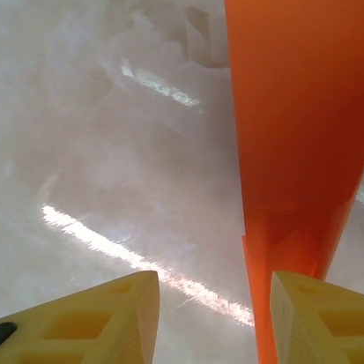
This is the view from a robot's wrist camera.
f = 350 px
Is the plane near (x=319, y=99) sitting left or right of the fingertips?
right
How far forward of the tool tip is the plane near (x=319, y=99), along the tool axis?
0.071 meters
